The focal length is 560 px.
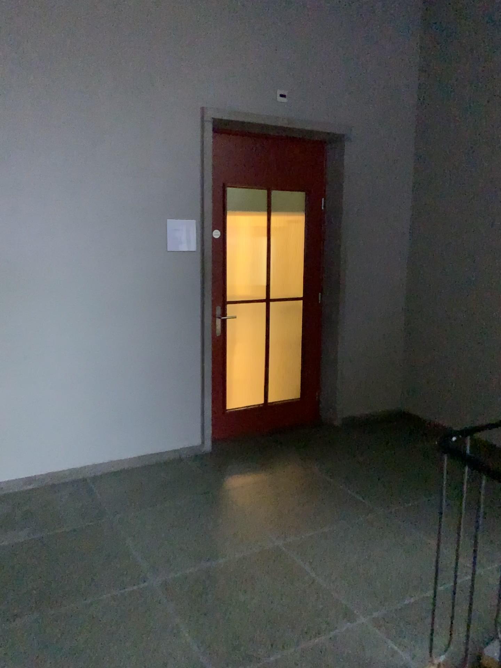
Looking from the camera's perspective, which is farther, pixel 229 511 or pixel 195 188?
pixel 195 188

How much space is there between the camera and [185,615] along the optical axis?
232cm

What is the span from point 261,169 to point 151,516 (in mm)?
2616

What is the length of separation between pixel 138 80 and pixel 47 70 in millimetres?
555

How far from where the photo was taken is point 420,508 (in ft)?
10.8

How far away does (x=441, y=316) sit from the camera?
458 cm

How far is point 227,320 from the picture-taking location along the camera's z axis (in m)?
4.29

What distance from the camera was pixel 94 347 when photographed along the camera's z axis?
3.63 m

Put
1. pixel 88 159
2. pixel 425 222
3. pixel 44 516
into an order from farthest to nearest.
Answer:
1. pixel 425 222
2. pixel 88 159
3. pixel 44 516

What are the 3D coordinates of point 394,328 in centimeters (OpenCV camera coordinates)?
(128, 2, 490)

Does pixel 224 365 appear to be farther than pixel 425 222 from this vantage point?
No

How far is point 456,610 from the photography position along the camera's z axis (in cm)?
220

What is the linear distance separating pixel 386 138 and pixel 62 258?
279 centimetres

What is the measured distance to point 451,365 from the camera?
178 inches

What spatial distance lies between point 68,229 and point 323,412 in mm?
2519

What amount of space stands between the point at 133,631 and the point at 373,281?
3.35 metres

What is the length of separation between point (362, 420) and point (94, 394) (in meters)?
2.36

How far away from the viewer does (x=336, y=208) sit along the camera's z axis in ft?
14.5

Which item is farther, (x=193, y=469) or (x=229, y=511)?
(x=193, y=469)

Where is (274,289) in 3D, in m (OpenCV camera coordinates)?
(0.20, -0.30, 4.45)

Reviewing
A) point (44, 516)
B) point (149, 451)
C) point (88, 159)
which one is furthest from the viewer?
point (149, 451)

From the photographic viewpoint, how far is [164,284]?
3809 mm

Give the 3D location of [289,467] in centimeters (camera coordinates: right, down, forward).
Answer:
(28, 99, 390)
